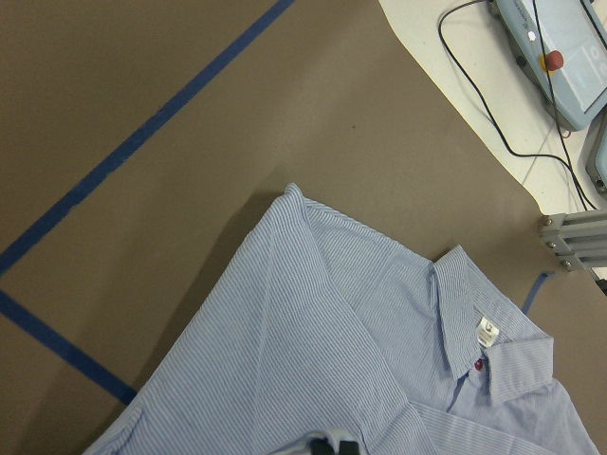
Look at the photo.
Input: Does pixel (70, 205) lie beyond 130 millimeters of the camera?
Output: yes
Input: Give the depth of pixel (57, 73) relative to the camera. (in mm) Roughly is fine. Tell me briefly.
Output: In camera coordinates, pixel (57, 73) has a depth of 297 millimeters.
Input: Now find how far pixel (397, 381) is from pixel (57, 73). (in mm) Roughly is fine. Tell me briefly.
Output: The distance from pixel (57, 73) to pixel (397, 381) is 359 millimeters.
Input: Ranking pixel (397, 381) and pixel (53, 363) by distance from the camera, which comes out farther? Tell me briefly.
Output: Seen from the camera, of pixel (397, 381) and pixel (53, 363) the further one is pixel (397, 381).
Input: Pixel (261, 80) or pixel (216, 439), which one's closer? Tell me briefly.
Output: Between pixel (216, 439) and pixel (261, 80), the one closer to the camera is pixel (216, 439).
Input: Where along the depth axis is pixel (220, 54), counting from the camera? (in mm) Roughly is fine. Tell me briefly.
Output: Looking through the camera, pixel (220, 54) is about 355 millimeters away.
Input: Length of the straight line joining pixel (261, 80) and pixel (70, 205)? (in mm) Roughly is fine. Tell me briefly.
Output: As the crow flies, pixel (261, 80) to pixel (70, 205) is 179 millimeters.
